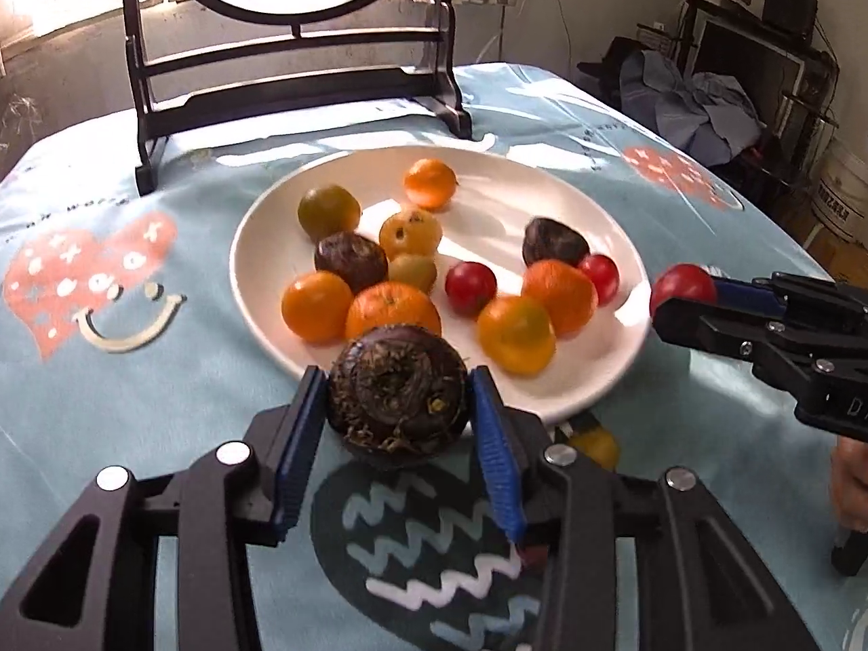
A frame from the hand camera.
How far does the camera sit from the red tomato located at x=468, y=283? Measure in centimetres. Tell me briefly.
Its depth is about 22.2 cm.
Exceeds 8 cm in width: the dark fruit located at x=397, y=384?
No
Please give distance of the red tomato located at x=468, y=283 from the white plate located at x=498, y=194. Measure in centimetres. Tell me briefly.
Just about 13.7 cm.
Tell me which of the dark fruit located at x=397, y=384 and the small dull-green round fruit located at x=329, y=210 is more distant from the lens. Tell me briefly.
The small dull-green round fruit.
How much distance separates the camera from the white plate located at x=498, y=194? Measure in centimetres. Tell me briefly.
Depth: 33.2 cm.
